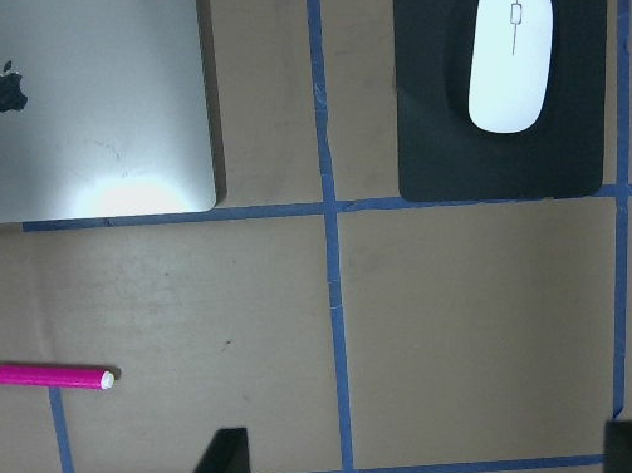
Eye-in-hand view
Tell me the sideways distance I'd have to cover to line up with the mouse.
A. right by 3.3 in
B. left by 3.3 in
A
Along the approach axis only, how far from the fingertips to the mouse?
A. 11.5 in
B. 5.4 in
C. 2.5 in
A
